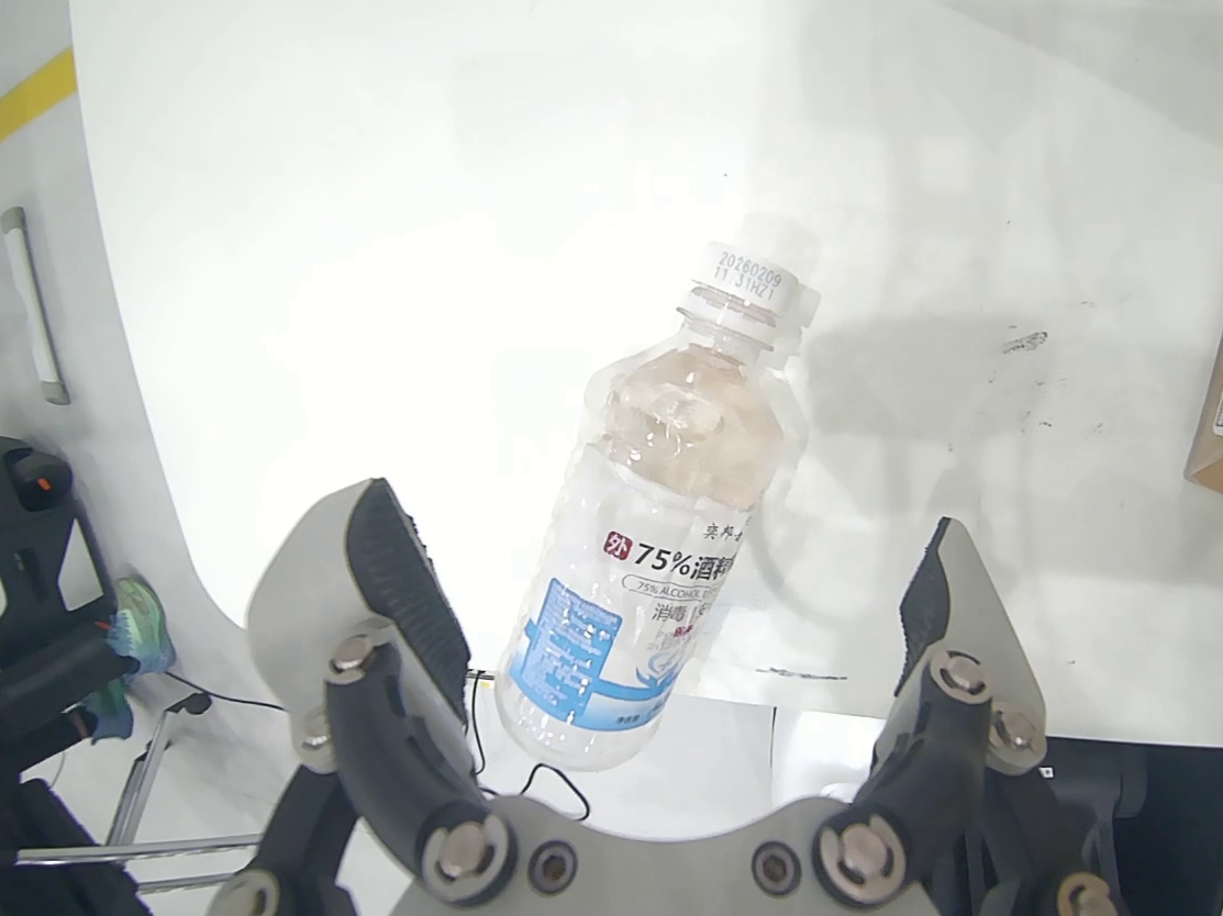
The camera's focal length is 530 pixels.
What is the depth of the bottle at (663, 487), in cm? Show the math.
Real size ≈ 16.4 cm
Opposite edges: (546, 761), (761, 259)
Size in pixels = √((761 - 546)² + (761 - 259)²) = 546 px
Distance = focal length × real size / size in pixels = 530 × 16.4 / 546 = 15.9 cm
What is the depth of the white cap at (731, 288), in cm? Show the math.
Real size ≈ 2.7 cm
Opposite edges: (696, 273), (787, 311)
Size in pixels = √((787 - 696)² + (311 - 273)²) = 99 px
Distance = focal length × real size / size in pixels = 530 × 2.7 / 99 = 14.5 cm
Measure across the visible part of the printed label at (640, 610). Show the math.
Real size ≈ 5.2 cm
Opposite edges: (541, 569), (696, 634)
Size in pixels = √((696 - 541)² + (634 - 569)²) = 168 px
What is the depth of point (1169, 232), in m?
0.146
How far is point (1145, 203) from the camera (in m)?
0.145
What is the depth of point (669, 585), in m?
0.152
